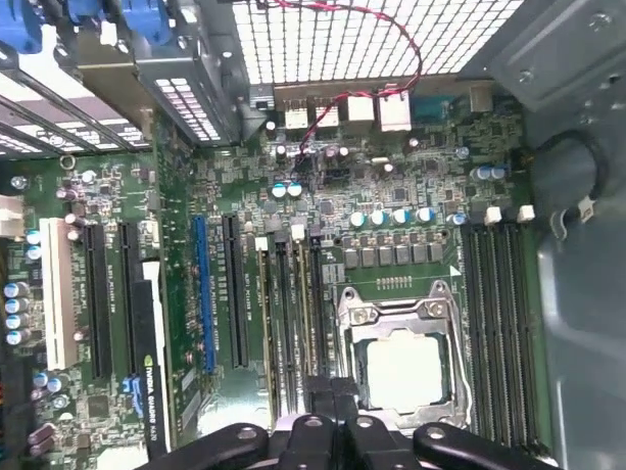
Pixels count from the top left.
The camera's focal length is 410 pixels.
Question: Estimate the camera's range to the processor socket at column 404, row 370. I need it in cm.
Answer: 23.7 cm

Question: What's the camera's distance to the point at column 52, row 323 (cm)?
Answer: 22.1 cm

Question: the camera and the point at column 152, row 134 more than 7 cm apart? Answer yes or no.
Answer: yes

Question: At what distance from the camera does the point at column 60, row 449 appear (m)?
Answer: 0.232 m

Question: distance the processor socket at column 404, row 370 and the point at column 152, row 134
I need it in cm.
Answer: 18.6 cm

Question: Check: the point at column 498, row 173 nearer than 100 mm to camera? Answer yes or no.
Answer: no

